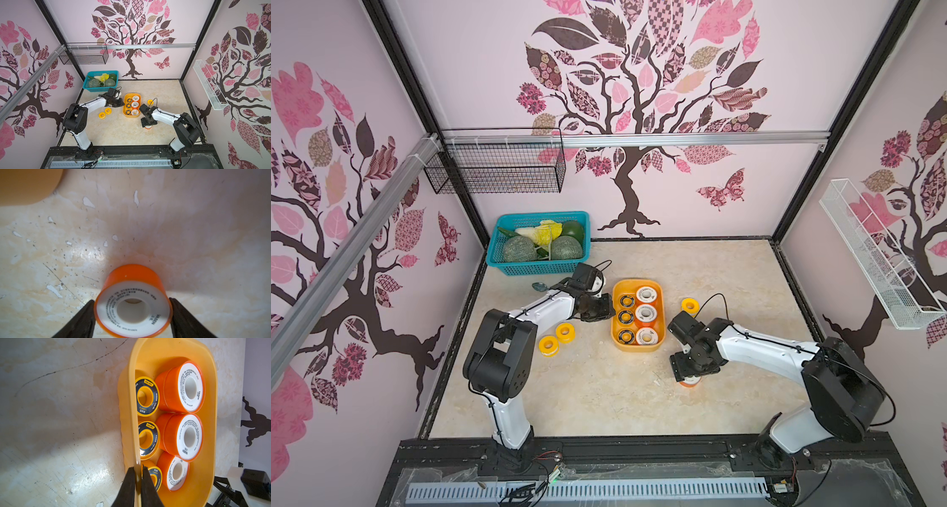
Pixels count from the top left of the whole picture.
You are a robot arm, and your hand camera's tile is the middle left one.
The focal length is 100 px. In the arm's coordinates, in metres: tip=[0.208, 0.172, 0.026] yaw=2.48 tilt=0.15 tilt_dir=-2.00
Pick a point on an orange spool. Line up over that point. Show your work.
Orange spool: pixel (132, 277)
Going straight down, the gripper lands at: (133, 291)
Offset right in the picture ≈ -0.001 m
Offset up in the picture ≈ 0.034 m
Picture right, in the arm's axes = (cos(yaw), sin(yaw)) = (cos(2.48), sin(2.48)) = (-0.789, 0.614)
Picture up, in the arm's axes = (-sin(yaw), cos(yaw)) = (-0.614, -0.789)
Move = offset right × picture right + offset up × picture up = -0.001 × (-0.789, 0.614) + 0.034 × (-0.614, -0.789) = (-0.020, -0.027) m
Target = tip + move = (0.208, 0.172) + (-0.020, -0.027) = (0.188, 0.145) m
Length of the move = √((-0.020)² + (-0.027)²) = 0.034 m
Lined up before the move (within 0.02 m)? 0.034 ≥ 0.02, so no
